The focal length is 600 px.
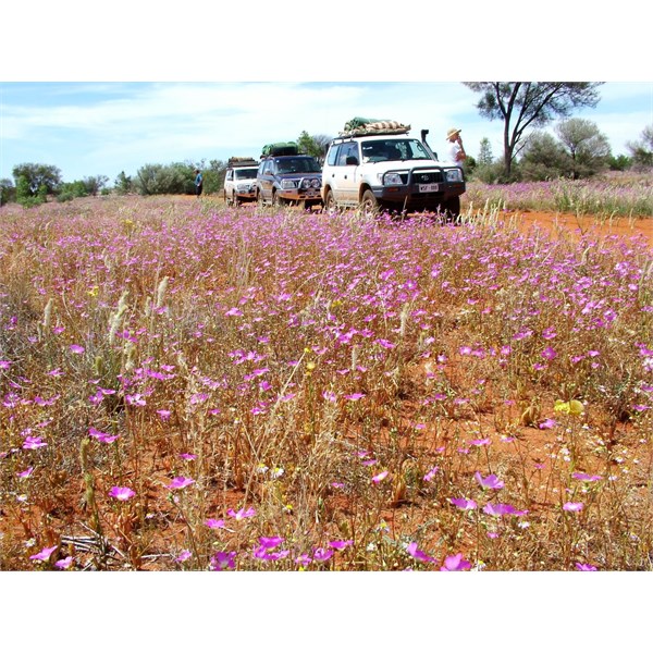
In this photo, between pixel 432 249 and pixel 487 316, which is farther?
pixel 432 249

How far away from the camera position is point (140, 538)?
2268 millimetres

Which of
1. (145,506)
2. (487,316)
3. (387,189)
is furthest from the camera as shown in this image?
(387,189)

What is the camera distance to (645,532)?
7.18ft

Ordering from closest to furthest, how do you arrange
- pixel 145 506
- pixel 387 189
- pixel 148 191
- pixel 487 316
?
pixel 145 506 → pixel 487 316 → pixel 387 189 → pixel 148 191

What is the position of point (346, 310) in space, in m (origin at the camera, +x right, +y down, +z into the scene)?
(0.16, -0.12, 4.66)

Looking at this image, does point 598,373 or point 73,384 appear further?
point 598,373

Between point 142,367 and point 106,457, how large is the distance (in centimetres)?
73

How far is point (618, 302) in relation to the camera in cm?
478

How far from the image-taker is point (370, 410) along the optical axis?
11.2 ft

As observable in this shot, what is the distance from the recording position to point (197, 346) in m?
4.18

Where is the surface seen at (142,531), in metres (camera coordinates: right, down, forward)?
(-0.72, 0.80, 2.35)

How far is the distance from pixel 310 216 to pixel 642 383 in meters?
7.61

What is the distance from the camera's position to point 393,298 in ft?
16.2

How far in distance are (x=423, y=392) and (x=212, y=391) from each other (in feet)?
4.83

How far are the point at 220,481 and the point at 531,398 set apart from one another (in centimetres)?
198

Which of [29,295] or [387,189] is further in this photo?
[387,189]

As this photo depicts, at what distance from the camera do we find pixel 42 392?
345 cm

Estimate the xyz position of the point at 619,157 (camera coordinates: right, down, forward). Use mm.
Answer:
(15242, -8795, 31188)

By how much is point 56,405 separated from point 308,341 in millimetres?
1614

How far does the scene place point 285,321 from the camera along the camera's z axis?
14.2 feet

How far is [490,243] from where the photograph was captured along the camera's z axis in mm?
7004

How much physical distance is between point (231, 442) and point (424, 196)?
9556 millimetres
